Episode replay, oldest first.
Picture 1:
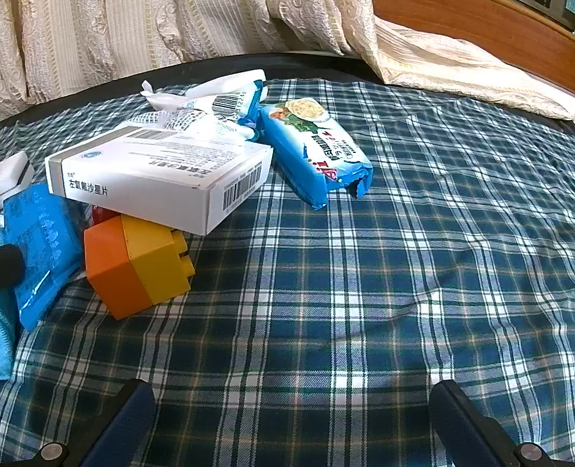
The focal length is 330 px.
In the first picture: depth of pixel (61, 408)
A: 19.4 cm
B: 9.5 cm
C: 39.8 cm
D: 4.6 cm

B

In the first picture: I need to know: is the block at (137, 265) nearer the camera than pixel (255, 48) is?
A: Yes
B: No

A

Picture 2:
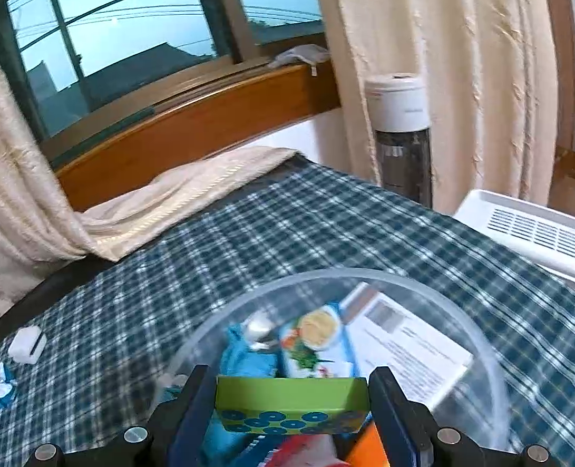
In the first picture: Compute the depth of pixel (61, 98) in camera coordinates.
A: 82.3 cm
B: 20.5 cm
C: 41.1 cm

C

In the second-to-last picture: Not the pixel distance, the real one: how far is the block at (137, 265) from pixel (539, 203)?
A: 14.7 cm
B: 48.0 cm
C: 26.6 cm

C

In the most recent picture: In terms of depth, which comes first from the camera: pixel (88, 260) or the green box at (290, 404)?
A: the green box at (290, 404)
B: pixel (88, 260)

A

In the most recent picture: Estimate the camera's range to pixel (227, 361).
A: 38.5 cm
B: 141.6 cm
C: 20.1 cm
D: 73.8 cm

C

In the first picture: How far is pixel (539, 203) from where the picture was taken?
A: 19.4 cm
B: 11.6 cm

A

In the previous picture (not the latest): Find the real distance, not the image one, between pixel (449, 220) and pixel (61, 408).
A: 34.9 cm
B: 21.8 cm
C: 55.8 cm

B

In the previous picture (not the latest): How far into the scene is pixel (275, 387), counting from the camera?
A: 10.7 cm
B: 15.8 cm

A

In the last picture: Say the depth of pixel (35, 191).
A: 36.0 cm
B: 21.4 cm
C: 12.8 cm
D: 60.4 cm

A

